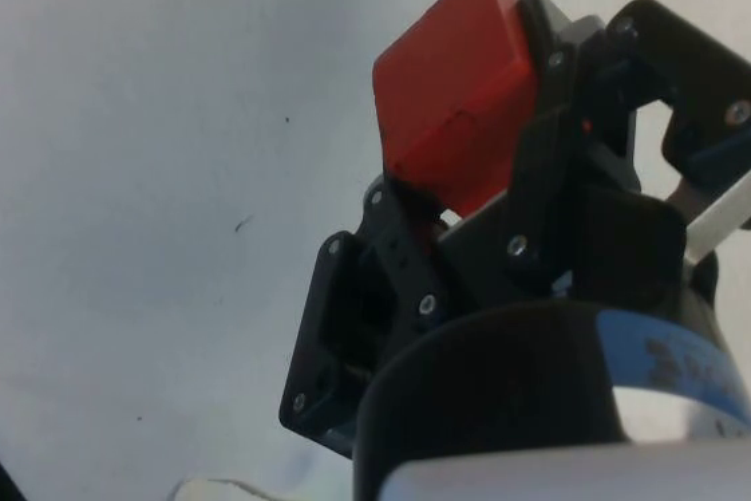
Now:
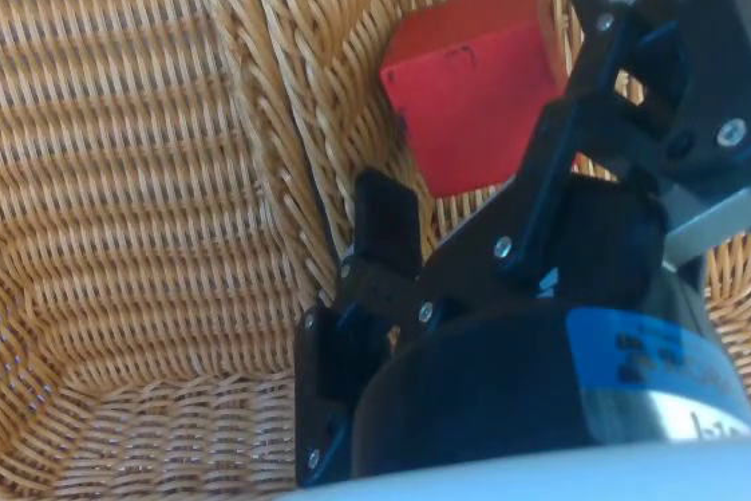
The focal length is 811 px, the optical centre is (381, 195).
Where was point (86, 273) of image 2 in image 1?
out of view
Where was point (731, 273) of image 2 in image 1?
out of view
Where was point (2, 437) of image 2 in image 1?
out of view
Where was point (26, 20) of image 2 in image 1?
out of view
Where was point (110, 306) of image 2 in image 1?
out of view
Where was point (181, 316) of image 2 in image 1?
out of view
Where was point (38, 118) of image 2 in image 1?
out of view
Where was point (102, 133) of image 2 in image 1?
out of view
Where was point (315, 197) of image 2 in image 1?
out of view
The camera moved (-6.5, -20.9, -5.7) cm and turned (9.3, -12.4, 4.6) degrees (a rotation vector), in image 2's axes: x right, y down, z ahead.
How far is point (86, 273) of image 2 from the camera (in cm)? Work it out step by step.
Same point in image 1: out of view, so can't triangulate
Depth by eye ≈ 37.8 cm
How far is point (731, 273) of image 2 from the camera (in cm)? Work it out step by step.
Same point in image 1: out of view, so can't triangulate
Depth by eye ≈ 33.9 cm
